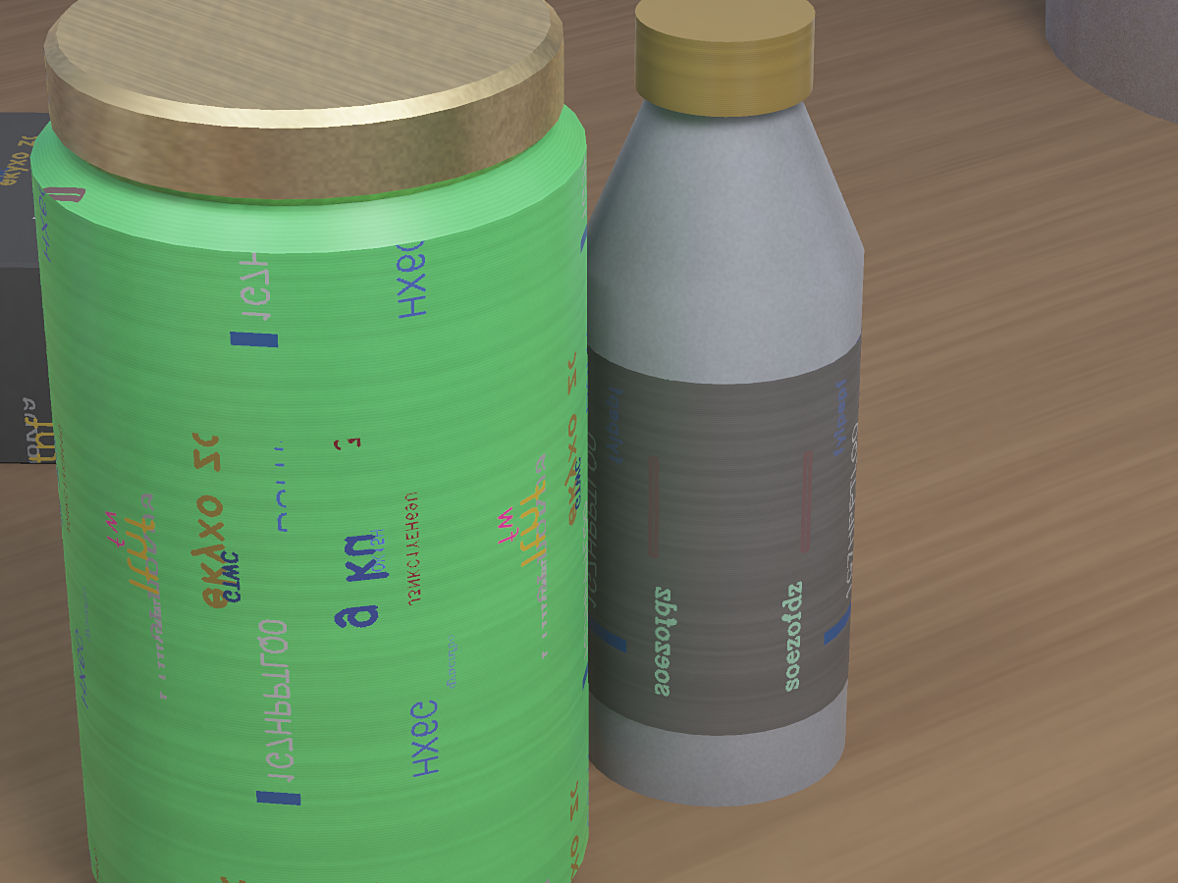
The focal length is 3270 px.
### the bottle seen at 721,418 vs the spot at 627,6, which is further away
That's the spot at 627,6.

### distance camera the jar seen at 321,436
The depth is 48.6 cm.

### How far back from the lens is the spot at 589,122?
Looks like 88.8 cm.

